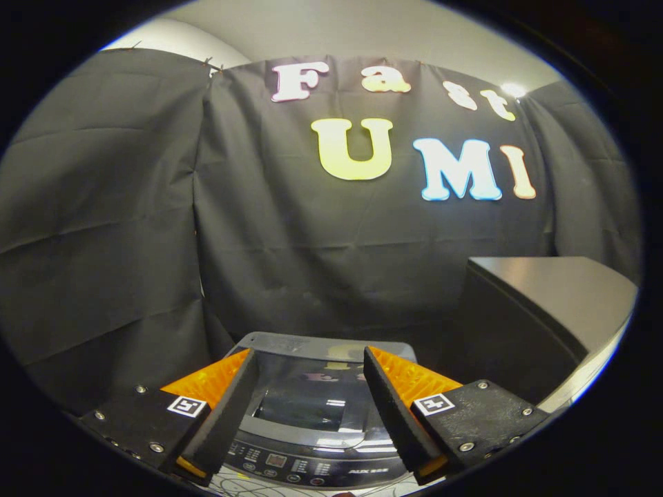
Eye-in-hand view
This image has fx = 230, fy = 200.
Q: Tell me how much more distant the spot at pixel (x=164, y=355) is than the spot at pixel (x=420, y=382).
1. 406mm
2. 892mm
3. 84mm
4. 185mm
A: 1
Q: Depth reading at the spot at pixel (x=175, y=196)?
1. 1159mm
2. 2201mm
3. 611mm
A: 3
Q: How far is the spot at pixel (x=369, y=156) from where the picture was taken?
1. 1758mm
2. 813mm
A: 2
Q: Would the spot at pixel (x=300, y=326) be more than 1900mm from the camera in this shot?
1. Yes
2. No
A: 2
